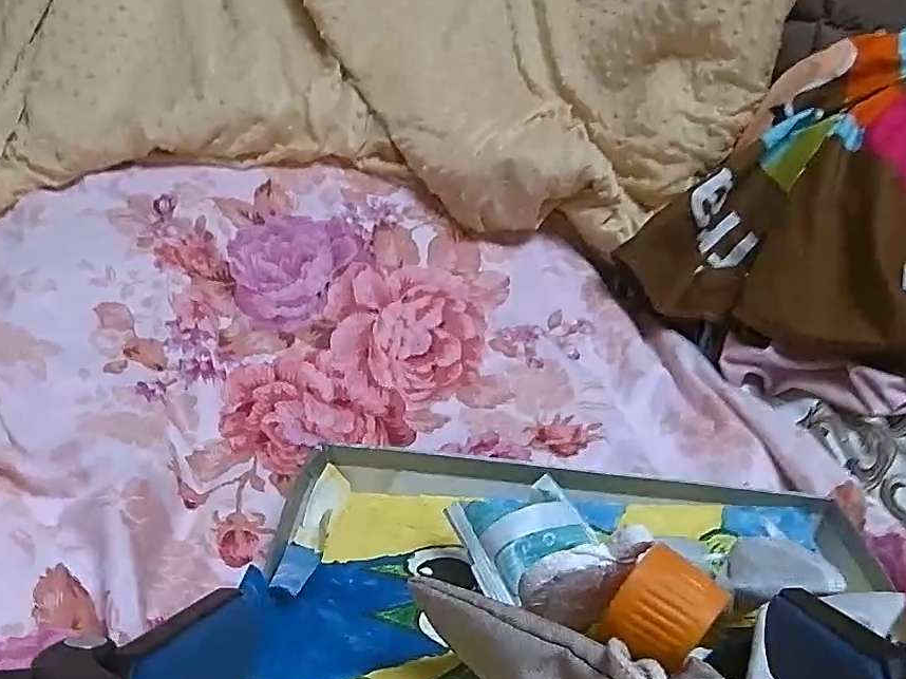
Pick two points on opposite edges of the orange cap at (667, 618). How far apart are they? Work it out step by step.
Actual span ≈ 4.1 cm
Edge pixels: (621, 584), (699, 642)
Span in pixels = √((699 - 621)² + (642 - 584)²) = 97 px
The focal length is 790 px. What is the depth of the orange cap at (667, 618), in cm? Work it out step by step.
Distance = focal length × actual span / span in pixels = 790 × 4.1 / 97 = 33.4 cm
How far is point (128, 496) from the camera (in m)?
0.38
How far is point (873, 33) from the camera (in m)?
0.74
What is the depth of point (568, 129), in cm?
77.7
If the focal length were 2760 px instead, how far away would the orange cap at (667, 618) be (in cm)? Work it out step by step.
Distance = focal length × actual span / span in pixels = 2760 × 4.1 / 97 = 116.7 cm
